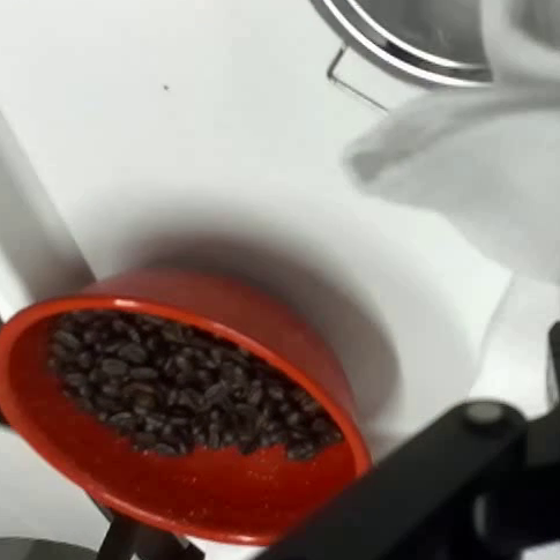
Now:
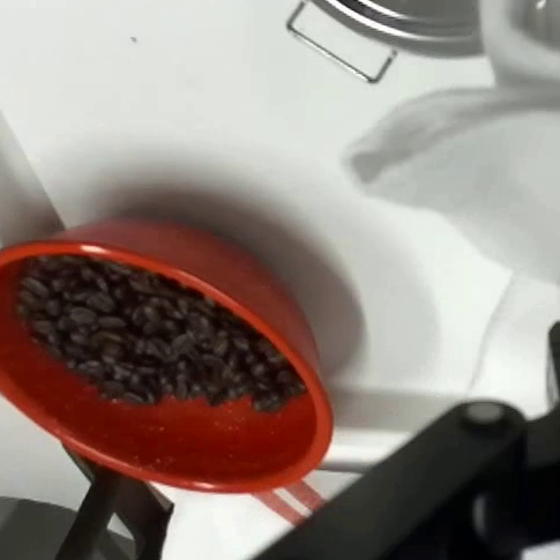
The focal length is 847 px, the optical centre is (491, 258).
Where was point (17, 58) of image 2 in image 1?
[48, 109]
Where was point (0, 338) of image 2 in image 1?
[31, 392]
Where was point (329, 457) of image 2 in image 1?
hidden
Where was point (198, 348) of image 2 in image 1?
[231, 397]
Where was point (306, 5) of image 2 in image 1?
[345, 51]
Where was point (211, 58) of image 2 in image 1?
[245, 105]
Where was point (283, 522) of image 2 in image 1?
out of view
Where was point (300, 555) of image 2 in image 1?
on the gripper
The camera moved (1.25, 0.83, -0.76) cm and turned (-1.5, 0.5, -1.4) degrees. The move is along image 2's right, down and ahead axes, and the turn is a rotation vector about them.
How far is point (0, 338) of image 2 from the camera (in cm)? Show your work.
Match in image 1: (31, 392)
Lens distortion: small
With the camera's turn undone = (31, 392) rotated by (1.5, -0.5, 1.4) degrees = (20, 359)
Disparity in y = 359 - 338 = 21 px
Pixels from centre = 359 - 258 = 101 px
Depth = (focal length × move down - pixels from centre × move ahead) / disparity = (847 × 0.83 - 101 × (-0.76)) / 21 = (703.01 - (-76.76)) / 21 = 779.77 / 21 = 37.1 cm
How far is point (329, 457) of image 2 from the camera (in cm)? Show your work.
Match in image 1: hidden, so can't triangulate
Depth by eye ≈ 47.4 cm
